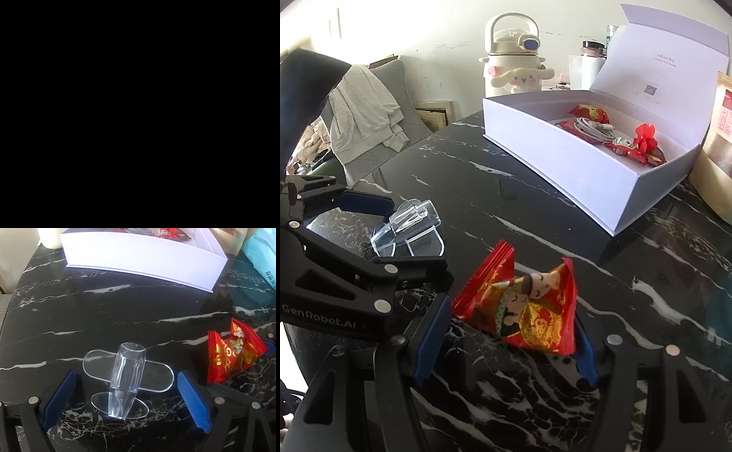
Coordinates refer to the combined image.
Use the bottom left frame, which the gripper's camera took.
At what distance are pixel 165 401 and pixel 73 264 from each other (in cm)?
21.7

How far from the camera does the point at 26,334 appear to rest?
0.426 ft

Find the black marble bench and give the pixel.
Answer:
(109, 310)

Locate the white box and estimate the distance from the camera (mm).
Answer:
(143, 257), 155 mm

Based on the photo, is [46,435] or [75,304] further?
[75,304]

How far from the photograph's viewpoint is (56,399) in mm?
73

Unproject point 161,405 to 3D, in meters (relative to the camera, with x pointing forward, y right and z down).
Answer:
(0.112, 0.020, 0.056)

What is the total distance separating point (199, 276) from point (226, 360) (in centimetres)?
11.4

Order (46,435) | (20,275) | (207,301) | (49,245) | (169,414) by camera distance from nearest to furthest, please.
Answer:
(46,435) < (169,414) < (207,301) < (49,245) < (20,275)

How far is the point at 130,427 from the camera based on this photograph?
0.102 m

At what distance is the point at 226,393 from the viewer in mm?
88

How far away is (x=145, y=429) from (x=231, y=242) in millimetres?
393

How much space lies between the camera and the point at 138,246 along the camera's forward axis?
0.143 meters

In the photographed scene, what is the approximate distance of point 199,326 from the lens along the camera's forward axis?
151 mm

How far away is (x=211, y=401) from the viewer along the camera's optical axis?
73mm

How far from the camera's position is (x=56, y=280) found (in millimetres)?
169

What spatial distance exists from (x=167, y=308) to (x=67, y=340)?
114mm

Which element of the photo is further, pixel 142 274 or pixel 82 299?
pixel 142 274

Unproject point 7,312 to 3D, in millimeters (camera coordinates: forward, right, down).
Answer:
(140, -189, -35)

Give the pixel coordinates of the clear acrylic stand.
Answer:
(127, 380)
